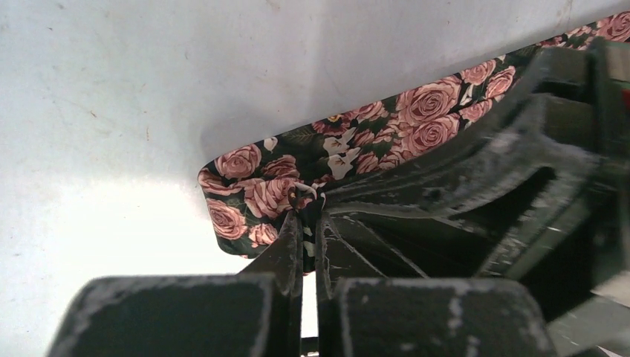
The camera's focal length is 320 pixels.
What's the depth to the surface at [209, 90]? (Unit: cm) Format: JSON
Answer: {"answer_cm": 13.3}
Depth-wise, which is further back, the surface at [25, 268] or the surface at [536, 65]? Format: JSON
Answer: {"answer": "surface at [25, 268]"}
In terms of distance from the camera, does the surface at [385, 260] exceed the surface at [309, 103]? Format: JSON
Answer: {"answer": false}
Estimate depth: the surface at [322, 69]. (Unit: cm) Format: JSON
Answer: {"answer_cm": 14.6}
